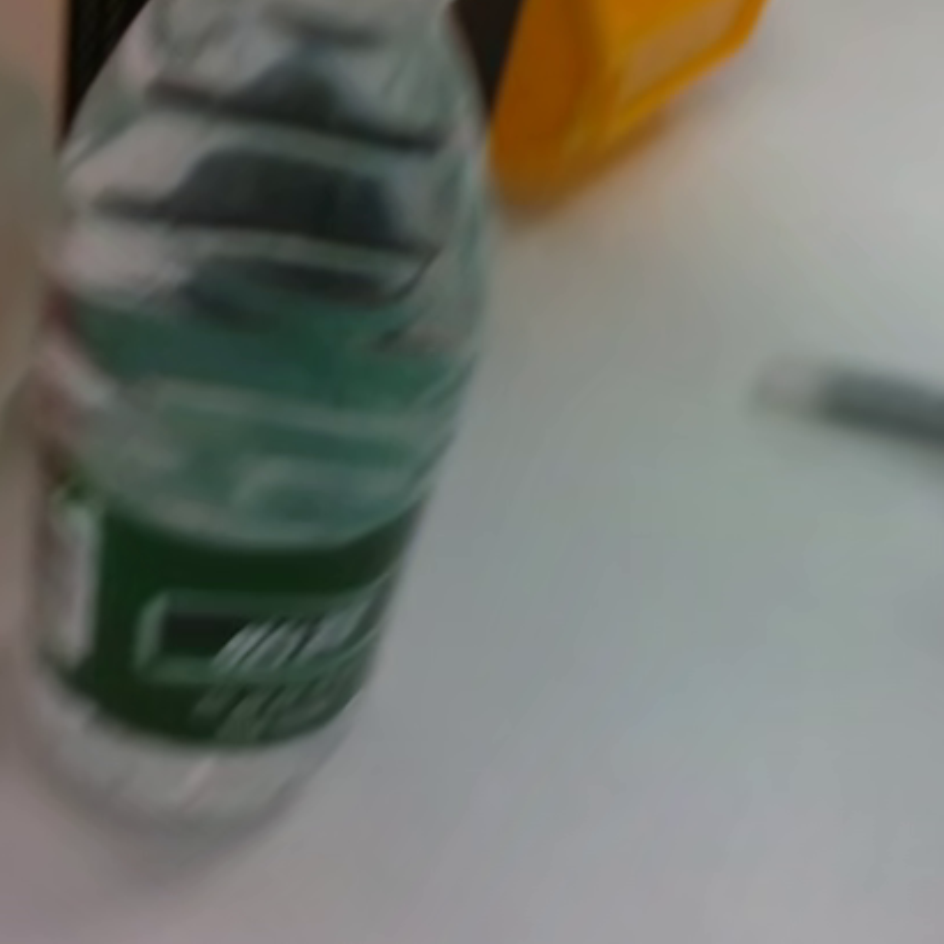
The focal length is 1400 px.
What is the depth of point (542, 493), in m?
0.34
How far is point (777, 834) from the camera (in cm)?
28.6
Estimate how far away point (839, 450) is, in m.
0.38
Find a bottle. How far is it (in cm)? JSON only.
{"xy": [268, 261], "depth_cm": 17.1}
